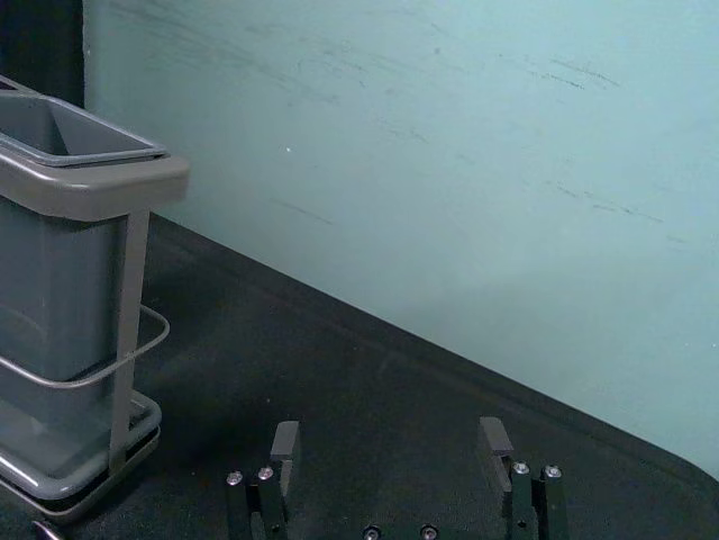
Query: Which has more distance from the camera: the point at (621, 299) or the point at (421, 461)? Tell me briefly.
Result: The point at (621, 299) is deeper.
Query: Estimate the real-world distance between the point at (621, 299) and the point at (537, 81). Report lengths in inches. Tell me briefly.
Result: ~13.2 inches
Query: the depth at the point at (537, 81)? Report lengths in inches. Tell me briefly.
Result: It's about 22.9 inches away.
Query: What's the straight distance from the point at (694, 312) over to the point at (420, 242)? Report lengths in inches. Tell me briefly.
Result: Around 15.8 inches, point to point.
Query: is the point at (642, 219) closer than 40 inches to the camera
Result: yes
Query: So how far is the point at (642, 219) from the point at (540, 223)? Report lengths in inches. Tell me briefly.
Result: I'd say 5.1 inches.
